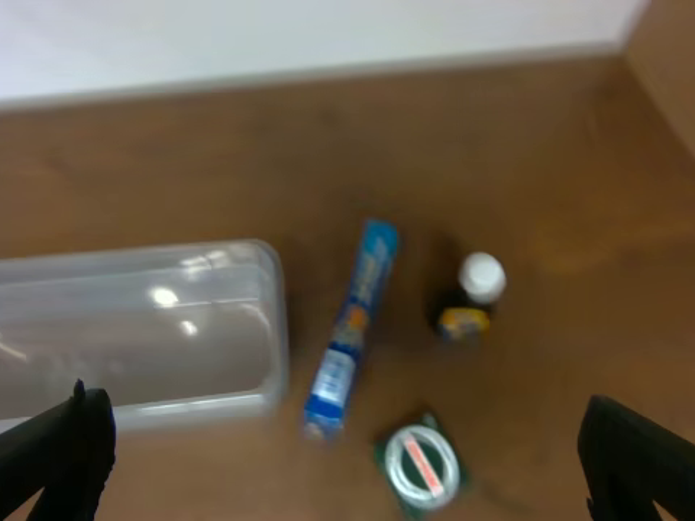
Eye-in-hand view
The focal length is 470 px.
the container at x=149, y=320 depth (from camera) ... 46.4 centimeters
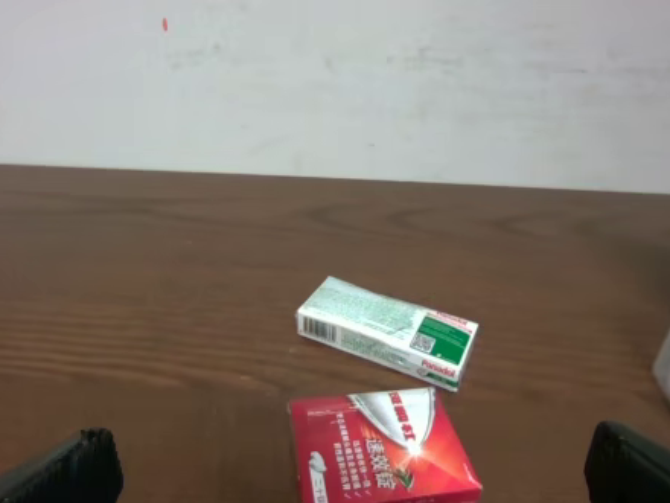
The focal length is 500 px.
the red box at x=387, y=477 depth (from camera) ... 23.3 centimeters
